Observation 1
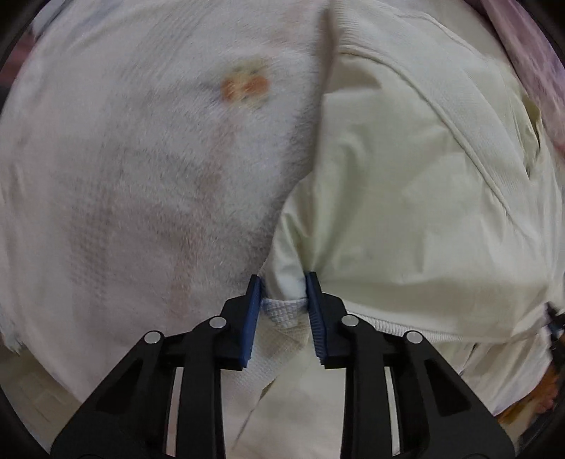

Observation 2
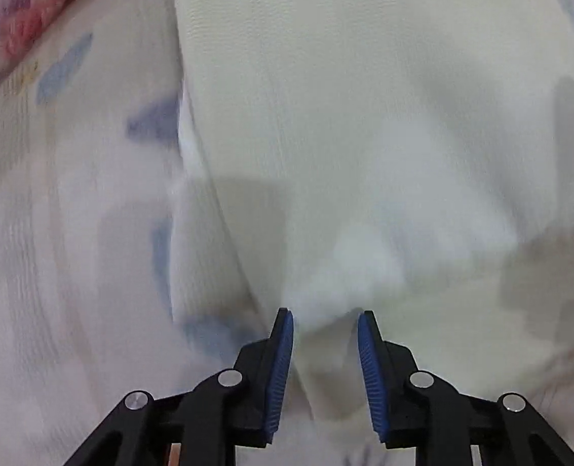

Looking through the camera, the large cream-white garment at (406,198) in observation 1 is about 110 millimeters away.
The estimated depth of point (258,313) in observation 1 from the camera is 99 millimeters.
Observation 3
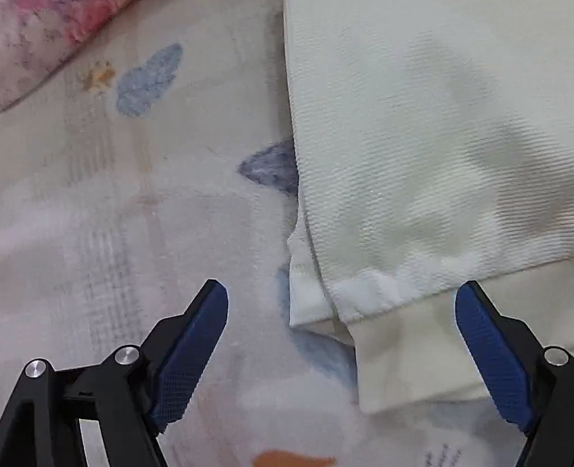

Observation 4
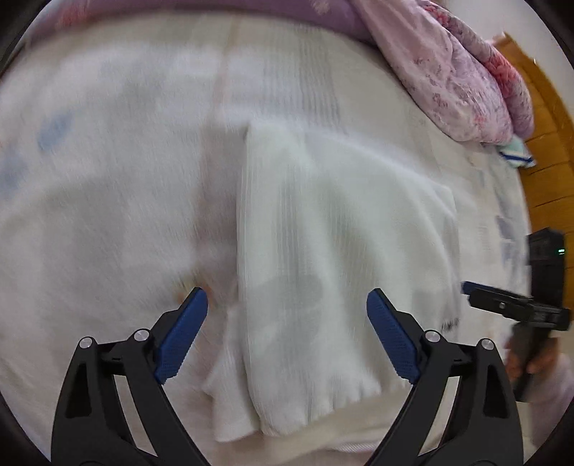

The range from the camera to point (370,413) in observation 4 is 198 millimeters.
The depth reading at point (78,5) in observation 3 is 236 millimeters.
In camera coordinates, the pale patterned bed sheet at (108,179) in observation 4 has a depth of 159 millimeters.
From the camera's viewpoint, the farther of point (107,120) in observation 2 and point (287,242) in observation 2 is point (107,120) in observation 2.
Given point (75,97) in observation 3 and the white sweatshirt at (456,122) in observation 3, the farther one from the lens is point (75,97) in observation 3.
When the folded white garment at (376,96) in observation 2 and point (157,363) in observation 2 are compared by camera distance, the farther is point (157,363) in observation 2.
